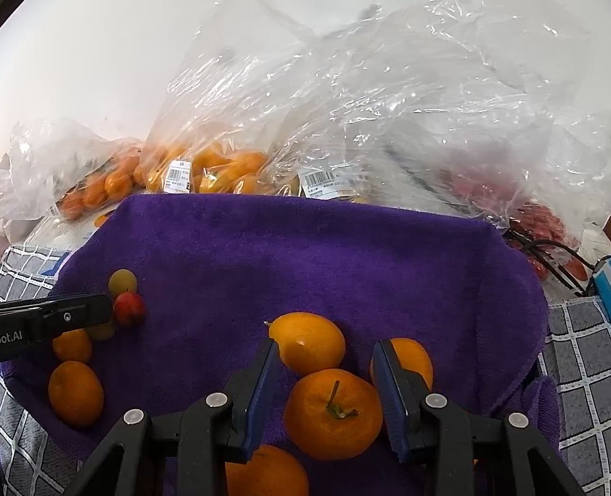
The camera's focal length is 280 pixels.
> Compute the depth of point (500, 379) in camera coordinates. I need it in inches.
I'd estimate 4.4 inches.
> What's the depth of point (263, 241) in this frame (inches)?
Looks like 8.6 inches.
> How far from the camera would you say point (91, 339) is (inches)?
Its depth is about 5.9 inches.
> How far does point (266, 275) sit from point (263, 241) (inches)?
I get 1.2 inches.
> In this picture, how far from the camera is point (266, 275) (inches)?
7.8 inches from the camera.
